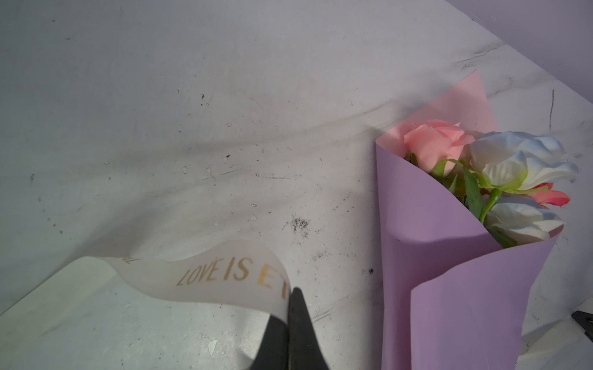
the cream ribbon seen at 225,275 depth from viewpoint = 85mm.
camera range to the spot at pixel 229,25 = 191mm.
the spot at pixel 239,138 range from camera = 191mm.
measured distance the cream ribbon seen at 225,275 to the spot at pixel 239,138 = 131mm.
